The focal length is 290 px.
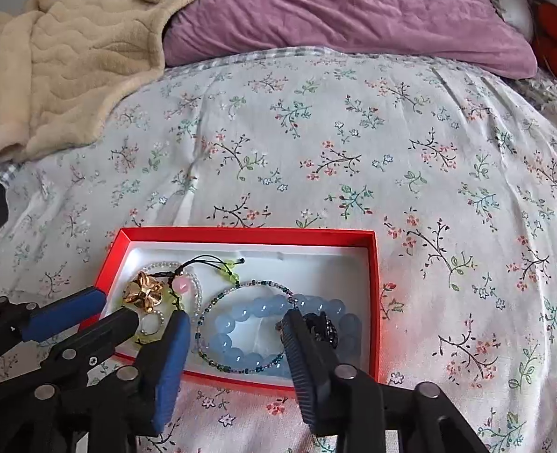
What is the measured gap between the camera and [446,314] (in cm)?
17.4

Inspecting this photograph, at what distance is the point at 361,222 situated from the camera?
0.232 meters

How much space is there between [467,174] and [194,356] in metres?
0.290

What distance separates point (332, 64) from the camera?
1.185 feet

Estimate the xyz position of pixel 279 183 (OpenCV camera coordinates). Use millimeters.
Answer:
(1, -41, 276)

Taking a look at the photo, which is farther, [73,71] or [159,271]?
[73,71]

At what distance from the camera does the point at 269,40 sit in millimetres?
463

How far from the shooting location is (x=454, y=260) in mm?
198

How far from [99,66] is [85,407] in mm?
646

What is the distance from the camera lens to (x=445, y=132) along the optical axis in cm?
27.0

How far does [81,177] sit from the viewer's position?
0.369 meters

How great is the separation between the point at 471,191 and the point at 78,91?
707 millimetres

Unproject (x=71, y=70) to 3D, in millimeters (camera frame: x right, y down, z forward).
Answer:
(-440, -362, 446)

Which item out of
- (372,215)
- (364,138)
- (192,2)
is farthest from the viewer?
(192,2)

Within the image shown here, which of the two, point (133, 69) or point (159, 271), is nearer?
point (159, 271)

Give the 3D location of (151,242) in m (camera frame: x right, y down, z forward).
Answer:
(-0.094, 0.011, 0.199)

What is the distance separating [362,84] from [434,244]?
0.221 meters

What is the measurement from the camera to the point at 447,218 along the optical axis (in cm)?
21.9

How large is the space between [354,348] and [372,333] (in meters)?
0.012

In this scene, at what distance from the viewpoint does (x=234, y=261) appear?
0.188 metres

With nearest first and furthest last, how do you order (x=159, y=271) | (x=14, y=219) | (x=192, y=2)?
(x=159, y=271)
(x=14, y=219)
(x=192, y=2)

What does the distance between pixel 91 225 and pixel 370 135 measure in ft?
1.066

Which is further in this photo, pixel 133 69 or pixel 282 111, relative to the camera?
pixel 133 69
